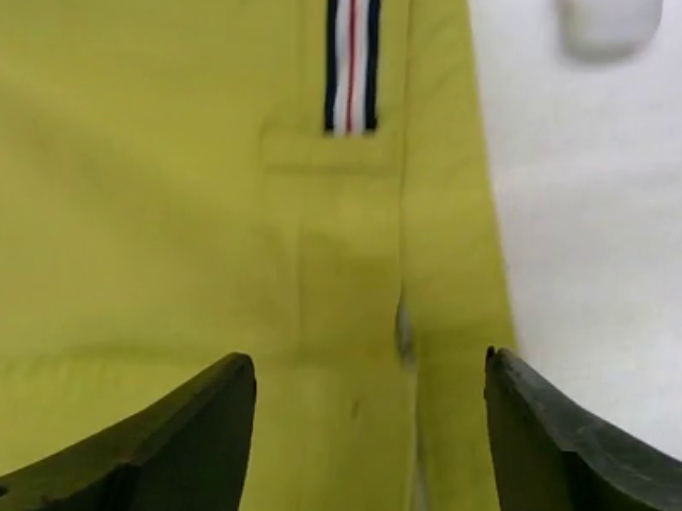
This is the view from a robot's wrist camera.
lateral correction for the trousers at pixel (99,122) - left
TCP to the trousers at pixel (99,122) along tool axis - 13.4 centimetres
